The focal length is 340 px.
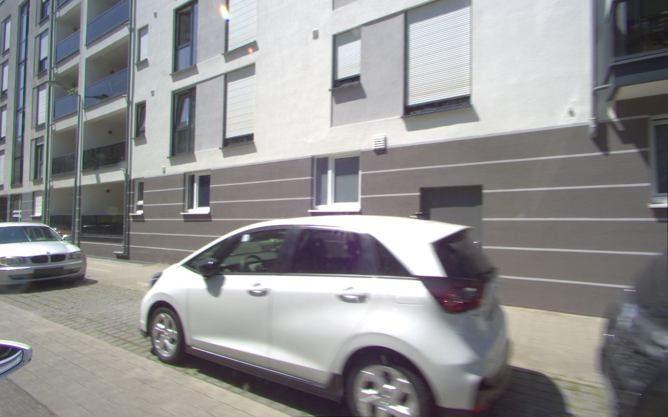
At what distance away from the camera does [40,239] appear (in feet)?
27.8

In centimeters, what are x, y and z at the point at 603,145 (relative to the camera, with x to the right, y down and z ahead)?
(430, -107, 546)

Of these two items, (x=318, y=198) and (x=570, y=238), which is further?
(x=318, y=198)

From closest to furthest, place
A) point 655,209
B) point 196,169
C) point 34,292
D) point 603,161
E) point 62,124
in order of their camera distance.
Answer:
point 655,209
point 603,161
point 34,292
point 196,169
point 62,124

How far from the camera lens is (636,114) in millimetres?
5274

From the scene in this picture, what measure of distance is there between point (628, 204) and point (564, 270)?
133 centimetres

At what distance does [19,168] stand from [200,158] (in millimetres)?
18353

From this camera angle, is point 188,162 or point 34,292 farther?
point 188,162

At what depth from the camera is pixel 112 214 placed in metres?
14.1

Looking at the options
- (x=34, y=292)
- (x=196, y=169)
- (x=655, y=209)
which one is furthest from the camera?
(x=196, y=169)

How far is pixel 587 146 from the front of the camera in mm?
5578

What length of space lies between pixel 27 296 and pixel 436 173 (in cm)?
840

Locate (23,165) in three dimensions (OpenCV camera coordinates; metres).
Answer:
(-18.51, -2.85, 20.35)

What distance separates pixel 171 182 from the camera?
38.9ft

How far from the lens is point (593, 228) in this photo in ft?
18.0

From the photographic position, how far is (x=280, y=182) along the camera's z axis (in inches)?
359

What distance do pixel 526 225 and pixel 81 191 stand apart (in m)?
18.0

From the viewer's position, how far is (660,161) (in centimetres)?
523

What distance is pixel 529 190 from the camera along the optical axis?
5.99 metres

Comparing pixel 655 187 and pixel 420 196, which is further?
pixel 420 196

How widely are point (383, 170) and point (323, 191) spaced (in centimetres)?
173

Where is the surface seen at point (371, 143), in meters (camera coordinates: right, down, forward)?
(0.82, -1.55, 7.69)

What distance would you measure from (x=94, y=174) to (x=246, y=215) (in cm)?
988
